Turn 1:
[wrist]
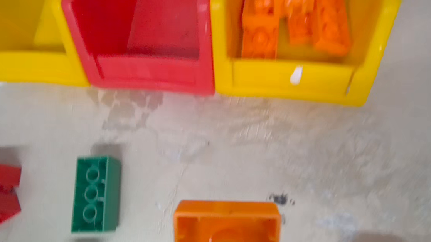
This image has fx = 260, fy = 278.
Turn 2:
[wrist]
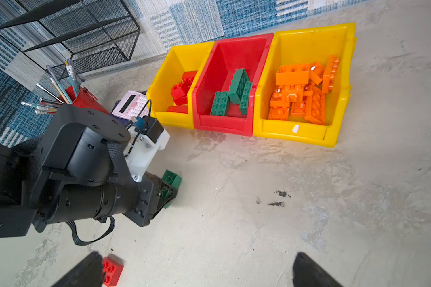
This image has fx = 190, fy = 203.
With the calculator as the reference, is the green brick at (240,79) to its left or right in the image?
right

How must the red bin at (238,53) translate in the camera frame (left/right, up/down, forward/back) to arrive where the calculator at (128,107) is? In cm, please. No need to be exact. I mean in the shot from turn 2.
27 centimetres left, 8 centimetres down, 12 centimetres forward

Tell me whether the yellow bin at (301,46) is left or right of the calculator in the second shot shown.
right

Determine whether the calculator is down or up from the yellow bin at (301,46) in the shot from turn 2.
down

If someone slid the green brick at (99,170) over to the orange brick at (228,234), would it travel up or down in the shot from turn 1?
down

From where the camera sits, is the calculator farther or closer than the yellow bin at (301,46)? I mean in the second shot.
farther

